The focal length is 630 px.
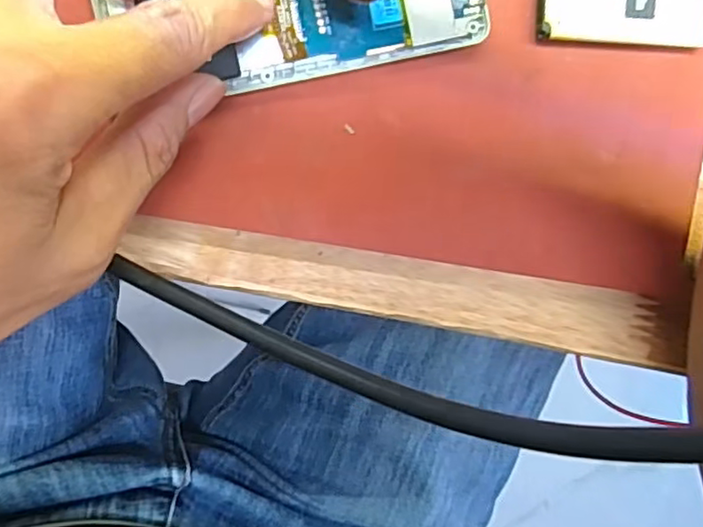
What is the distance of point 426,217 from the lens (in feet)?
0.707

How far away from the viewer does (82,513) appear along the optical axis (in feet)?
1.120

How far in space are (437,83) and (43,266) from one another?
0.446 feet

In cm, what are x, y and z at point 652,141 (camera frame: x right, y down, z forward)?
(10.3, -4.4, 22.6)

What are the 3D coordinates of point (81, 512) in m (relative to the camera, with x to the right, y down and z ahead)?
(-0.148, 0.134, 0.341)

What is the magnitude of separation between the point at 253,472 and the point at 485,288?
216 mm

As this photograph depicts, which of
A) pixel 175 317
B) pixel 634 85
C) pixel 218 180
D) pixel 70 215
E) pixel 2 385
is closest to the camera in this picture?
pixel 70 215

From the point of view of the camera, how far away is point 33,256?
0.127 meters

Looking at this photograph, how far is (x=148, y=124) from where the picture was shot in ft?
0.500

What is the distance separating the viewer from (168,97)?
157mm

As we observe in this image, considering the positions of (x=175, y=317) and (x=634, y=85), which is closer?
(x=634, y=85)

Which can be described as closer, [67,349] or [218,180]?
[218,180]

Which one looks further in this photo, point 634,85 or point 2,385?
point 2,385

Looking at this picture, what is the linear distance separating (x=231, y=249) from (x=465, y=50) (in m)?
0.102

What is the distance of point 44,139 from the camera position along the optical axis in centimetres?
11.0

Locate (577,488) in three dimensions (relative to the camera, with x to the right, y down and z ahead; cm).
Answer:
(36.7, 36.5, 113.7)

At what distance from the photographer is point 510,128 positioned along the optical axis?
8.61 inches

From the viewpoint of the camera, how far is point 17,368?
1.096 feet

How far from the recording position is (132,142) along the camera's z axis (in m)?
0.150

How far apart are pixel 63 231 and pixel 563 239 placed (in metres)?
0.170

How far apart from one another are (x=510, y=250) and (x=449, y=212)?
2.8cm

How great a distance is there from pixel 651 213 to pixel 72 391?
0.321m

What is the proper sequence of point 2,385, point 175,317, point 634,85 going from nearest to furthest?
1. point 634,85
2. point 2,385
3. point 175,317
